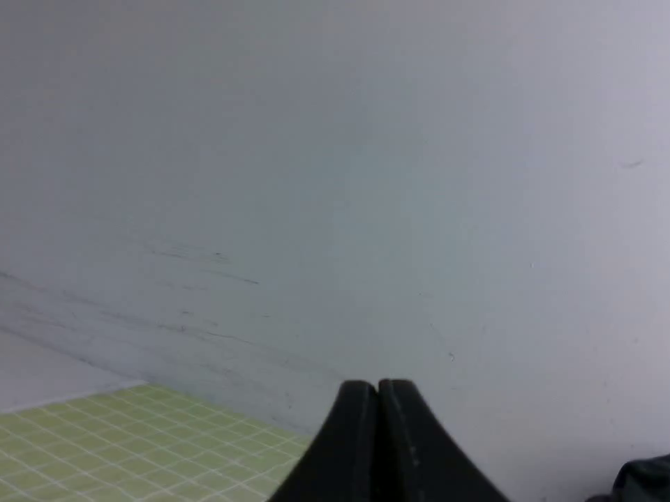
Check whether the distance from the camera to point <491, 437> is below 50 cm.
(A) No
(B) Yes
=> (A)
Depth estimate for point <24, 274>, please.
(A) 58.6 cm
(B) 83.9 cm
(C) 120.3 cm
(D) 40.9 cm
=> (C)
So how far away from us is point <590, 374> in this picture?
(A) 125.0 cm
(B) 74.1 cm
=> (B)
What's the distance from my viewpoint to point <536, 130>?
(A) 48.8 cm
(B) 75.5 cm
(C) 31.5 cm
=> (B)
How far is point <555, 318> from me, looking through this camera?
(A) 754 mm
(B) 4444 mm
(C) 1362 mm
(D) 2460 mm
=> (A)
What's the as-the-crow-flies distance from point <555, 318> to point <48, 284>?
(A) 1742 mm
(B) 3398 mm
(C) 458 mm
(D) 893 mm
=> (D)
